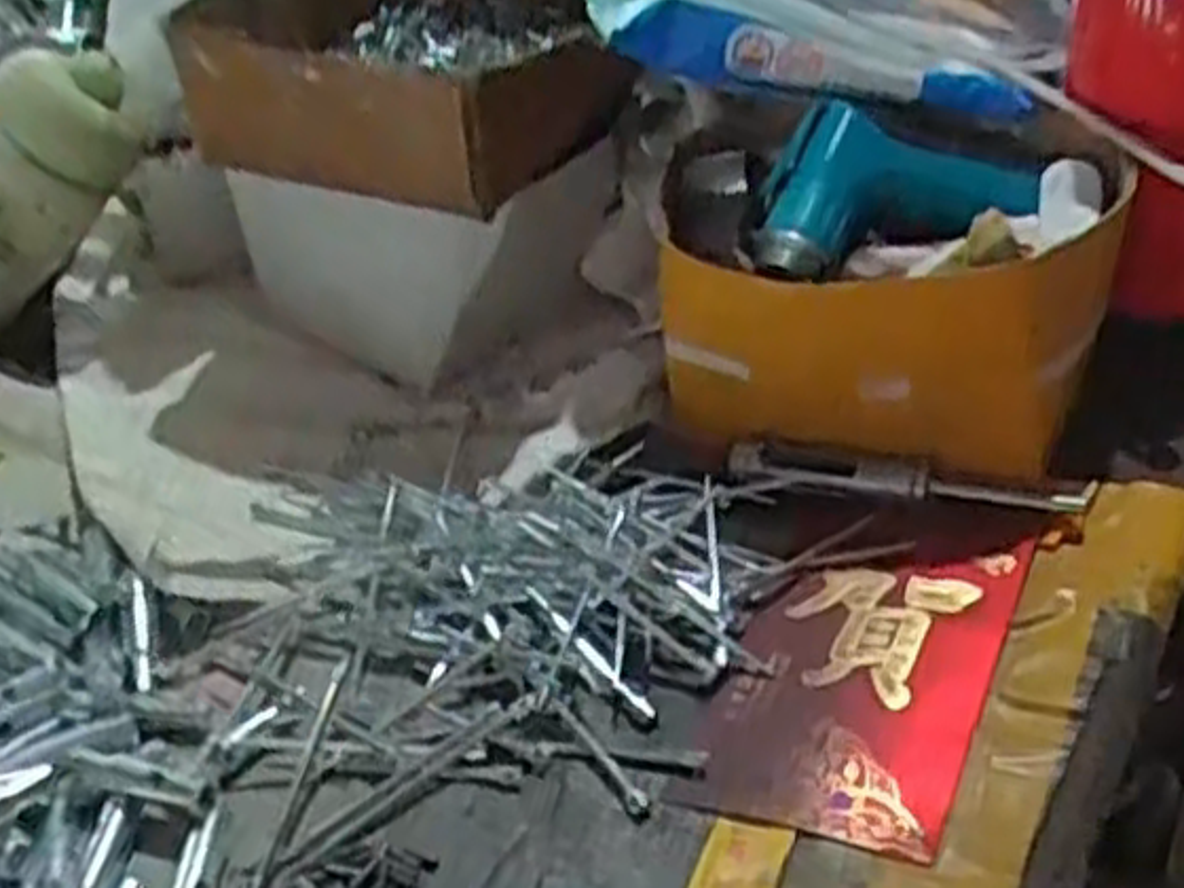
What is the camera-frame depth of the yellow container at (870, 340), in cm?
56.8
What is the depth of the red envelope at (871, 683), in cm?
46.8
